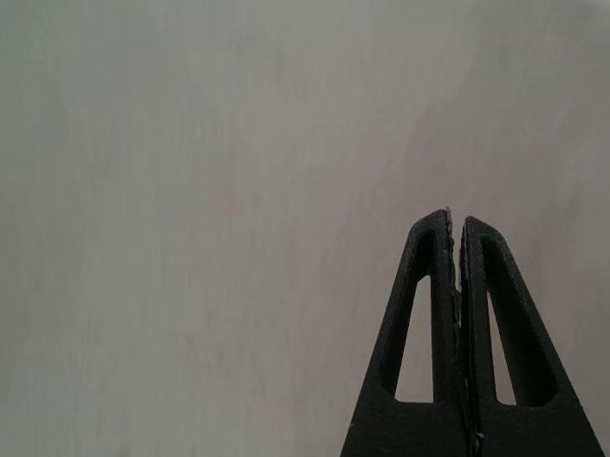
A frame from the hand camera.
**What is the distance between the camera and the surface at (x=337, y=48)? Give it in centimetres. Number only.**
49.0

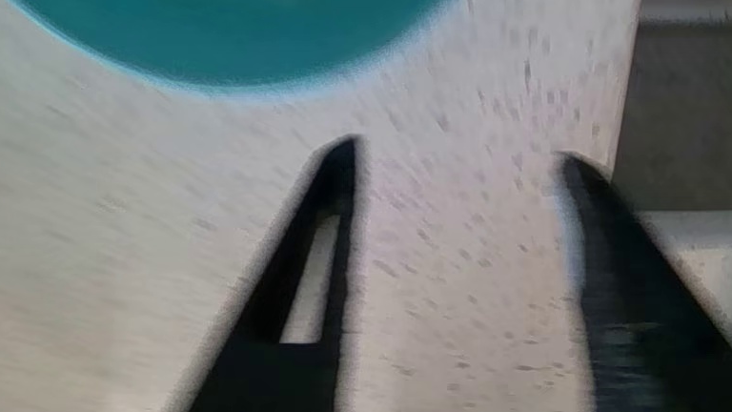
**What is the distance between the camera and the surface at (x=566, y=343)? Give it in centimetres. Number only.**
24.6

